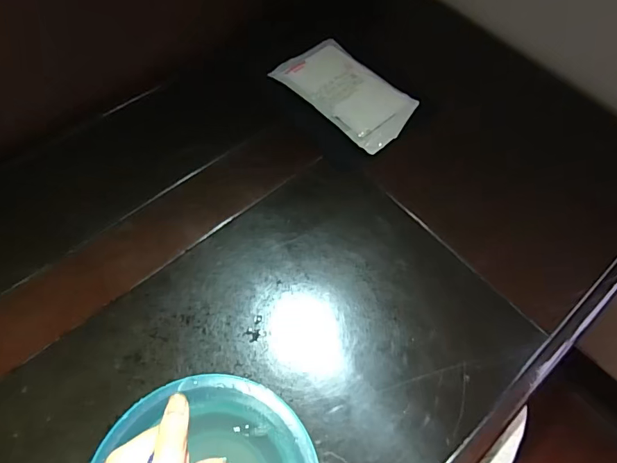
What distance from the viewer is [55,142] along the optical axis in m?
0.658

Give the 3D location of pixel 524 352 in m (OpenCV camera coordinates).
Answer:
(0.255, 0.143, 0.513)

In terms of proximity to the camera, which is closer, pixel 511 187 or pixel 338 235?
pixel 338 235

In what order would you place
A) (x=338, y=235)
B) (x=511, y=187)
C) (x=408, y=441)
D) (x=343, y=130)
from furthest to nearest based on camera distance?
(x=511, y=187), (x=343, y=130), (x=338, y=235), (x=408, y=441)

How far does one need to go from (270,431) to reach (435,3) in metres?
0.816

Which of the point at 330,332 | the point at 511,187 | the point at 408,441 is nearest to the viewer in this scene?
the point at 408,441

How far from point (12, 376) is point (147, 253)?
0.630 ft

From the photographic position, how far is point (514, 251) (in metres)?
0.857

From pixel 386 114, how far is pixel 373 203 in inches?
6.05

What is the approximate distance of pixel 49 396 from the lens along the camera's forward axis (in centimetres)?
47.5

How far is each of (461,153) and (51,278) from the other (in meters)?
0.774

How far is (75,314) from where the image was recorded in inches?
21.11

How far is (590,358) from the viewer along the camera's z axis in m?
1.156

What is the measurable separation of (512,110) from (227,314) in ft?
2.159

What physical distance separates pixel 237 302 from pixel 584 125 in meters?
0.637

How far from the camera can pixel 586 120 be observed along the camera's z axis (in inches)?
28.29

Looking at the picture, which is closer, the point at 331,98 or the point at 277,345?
the point at 277,345

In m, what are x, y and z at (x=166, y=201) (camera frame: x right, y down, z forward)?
(-0.193, -0.041, 0.599)

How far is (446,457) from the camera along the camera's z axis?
1.503ft

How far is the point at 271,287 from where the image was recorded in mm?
541

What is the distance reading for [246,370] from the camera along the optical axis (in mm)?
494

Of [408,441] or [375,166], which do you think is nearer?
[408,441]

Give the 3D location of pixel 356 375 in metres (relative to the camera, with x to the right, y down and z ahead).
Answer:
(0.054, 0.161, 0.493)
